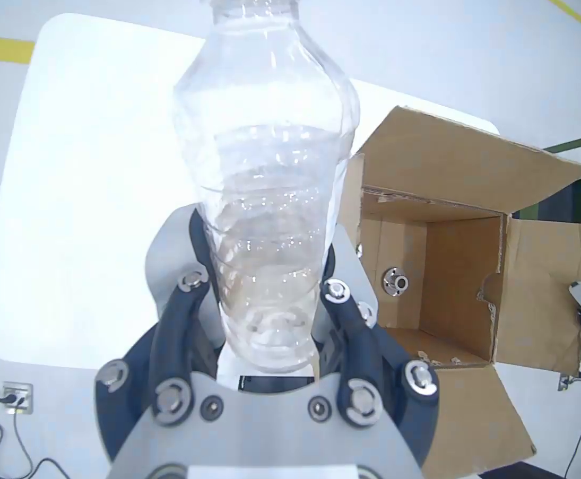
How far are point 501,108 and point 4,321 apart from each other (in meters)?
2.229

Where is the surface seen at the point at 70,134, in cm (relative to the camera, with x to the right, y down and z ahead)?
(-35.9, -17.1, 36.3)

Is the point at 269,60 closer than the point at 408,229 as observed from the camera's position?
Yes

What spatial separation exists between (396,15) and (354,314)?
1.766 metres

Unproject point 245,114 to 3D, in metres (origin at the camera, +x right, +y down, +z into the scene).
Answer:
(-0.012, -0.034, 0.066)

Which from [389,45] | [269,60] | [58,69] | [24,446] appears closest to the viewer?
[269,60]

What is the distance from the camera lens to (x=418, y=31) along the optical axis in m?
1.302

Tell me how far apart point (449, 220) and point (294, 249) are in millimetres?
510

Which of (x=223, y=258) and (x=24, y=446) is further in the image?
(x=24, y=446)

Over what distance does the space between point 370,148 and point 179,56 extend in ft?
1.280

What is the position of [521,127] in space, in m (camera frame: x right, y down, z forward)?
(1.406, -0.679, 1.528)

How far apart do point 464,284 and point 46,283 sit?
0.704m

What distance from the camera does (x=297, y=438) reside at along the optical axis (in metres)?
0.054

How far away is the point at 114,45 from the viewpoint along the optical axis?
0.379m

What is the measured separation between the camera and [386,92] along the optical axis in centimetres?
52.9

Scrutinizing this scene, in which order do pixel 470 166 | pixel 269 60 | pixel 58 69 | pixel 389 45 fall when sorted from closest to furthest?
pixel 269 60, pixel 470 166, pixel 58 69, pixel 389 45

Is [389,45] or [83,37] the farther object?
[389,45]

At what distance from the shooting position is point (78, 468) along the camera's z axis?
840 millimetres

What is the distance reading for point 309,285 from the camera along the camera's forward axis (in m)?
0.099

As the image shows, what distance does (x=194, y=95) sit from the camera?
66 mm

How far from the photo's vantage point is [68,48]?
0.358m

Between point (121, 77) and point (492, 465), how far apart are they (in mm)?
764

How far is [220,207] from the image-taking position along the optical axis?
0.079 metres
